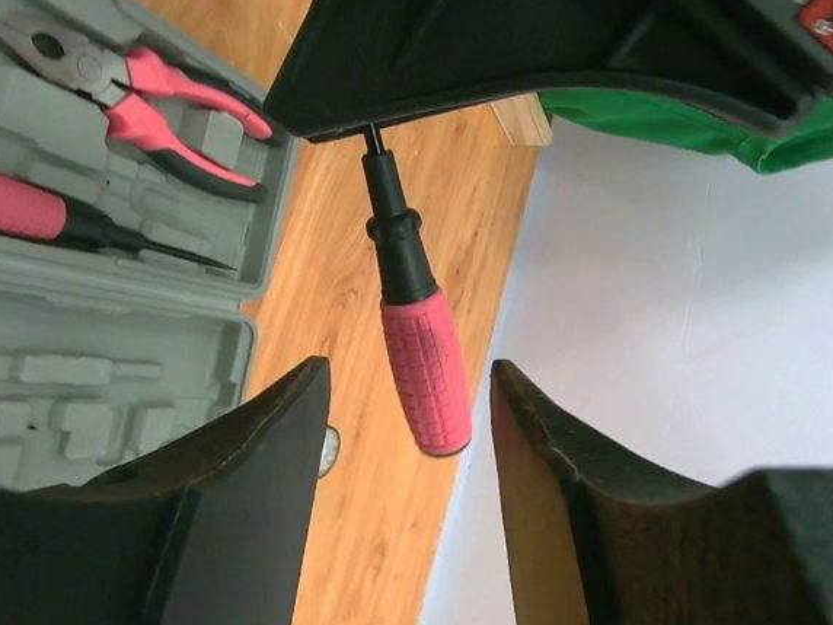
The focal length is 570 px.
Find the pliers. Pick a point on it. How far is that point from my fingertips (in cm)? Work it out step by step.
Where the fingertips would meet: at (408, 370), depth ≈ 14.9 cm
Pliers: at (63, 56), depth ≈ 23.4 cm
Forward = object depth − fingertip depth = 23.4 − 14.9 = 8.5 cm
Right of the fingertips ≈ -14.8 cm
Down from the fingertips ≈ -12.0 cm
Total distance = √(forward² + right² + down²) = √(8.5² + (-14.8)² + (-12.0)²) = 20.9 cm
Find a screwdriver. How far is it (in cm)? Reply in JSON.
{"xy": [8, 206], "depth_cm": 21.7}
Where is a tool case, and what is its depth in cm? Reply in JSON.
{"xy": [105, 354], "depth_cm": 28.1}
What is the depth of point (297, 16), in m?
0.38
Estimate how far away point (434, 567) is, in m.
0.71
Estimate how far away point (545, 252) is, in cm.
80.1
